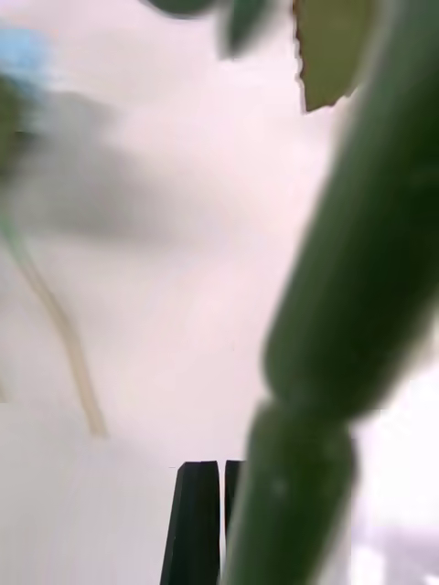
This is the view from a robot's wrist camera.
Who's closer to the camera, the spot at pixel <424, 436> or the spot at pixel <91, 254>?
The spot at pixel <424, 436>.
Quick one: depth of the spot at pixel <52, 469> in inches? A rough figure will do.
Roughly 11 in.
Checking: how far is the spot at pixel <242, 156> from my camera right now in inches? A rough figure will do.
Roughly 10 in.
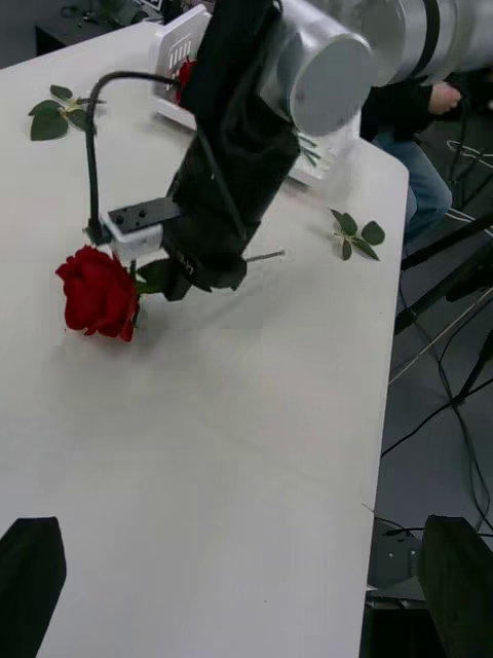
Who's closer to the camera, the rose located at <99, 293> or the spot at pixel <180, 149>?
The rose located at <99, 293>.
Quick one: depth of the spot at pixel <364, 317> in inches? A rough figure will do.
Roughly 23 in.
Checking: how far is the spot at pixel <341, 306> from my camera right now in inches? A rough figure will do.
Roughly 23 in.
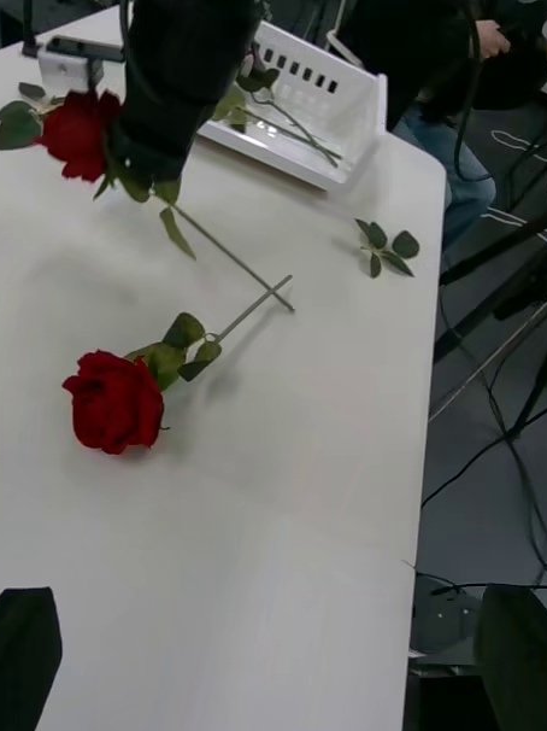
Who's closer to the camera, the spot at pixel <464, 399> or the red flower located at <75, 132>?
The red flower located at <75, 132>.
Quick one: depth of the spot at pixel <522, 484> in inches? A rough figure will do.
Roughly 64 in.
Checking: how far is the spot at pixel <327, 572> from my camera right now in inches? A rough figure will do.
Roughly 16 in.
